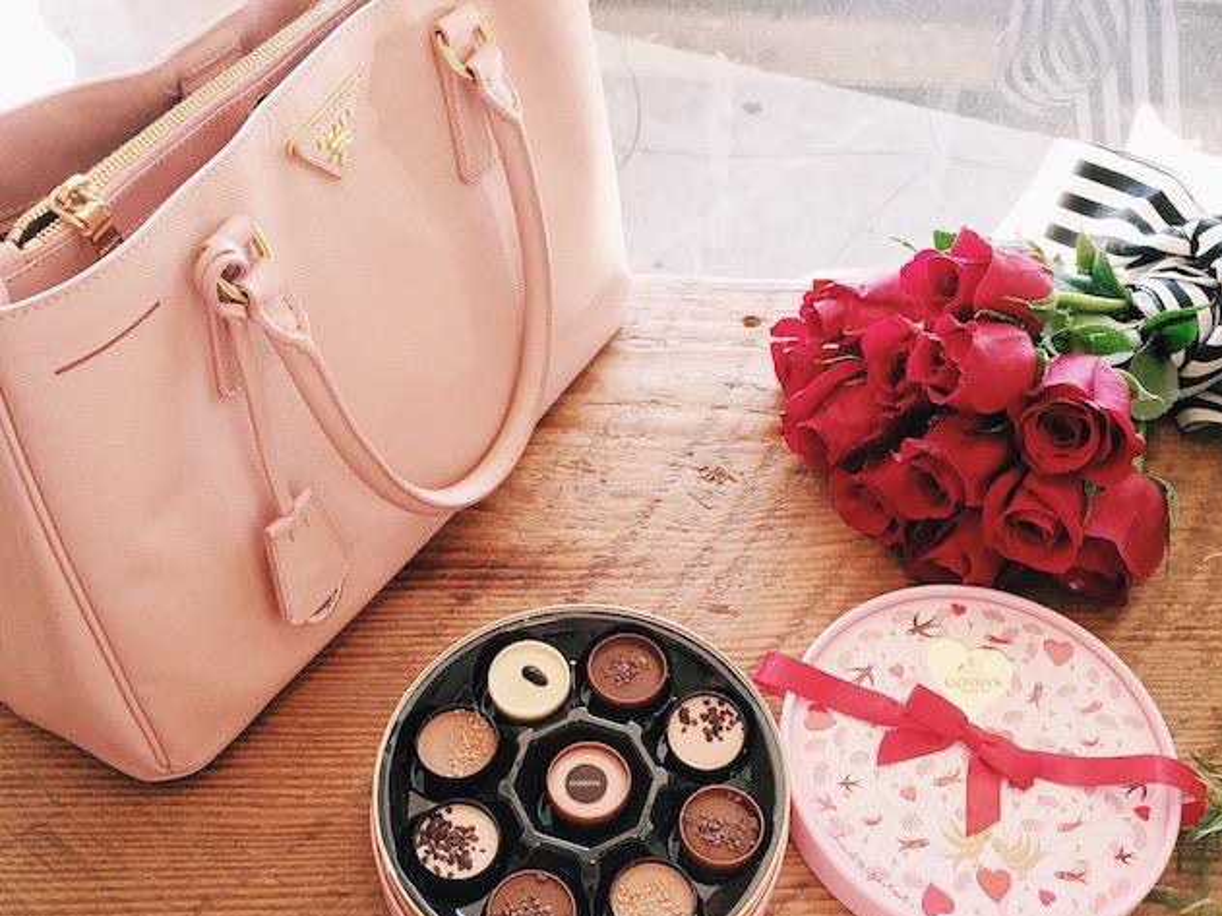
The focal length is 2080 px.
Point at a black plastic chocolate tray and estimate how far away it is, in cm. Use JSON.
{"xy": [535, 810], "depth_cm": 78.6}
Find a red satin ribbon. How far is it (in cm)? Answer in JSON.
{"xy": [986, 746], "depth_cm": 80.8}
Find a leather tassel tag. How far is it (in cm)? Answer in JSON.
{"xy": [306, 562], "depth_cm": 78.4}
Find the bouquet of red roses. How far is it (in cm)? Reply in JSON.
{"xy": [986, 413], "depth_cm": 82.0}
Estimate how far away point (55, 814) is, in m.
0.793
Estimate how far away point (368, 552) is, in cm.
82.9
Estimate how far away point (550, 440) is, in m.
0.918
